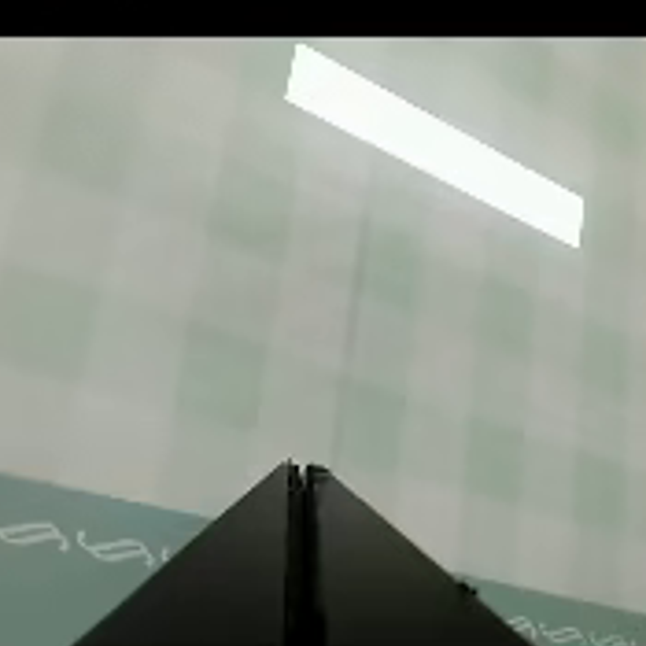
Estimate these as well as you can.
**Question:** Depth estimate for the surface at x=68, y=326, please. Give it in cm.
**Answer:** About 34.8 centimeters.

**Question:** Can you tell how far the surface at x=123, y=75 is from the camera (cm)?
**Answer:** I'd estimate 38.5 centimeters.

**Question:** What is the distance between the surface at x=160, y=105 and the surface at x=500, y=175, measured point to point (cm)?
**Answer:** It's about 20.1 centimeters.

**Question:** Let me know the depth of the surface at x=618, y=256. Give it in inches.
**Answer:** Around 21.2 inches.

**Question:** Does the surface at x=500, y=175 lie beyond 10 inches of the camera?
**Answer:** Yes.

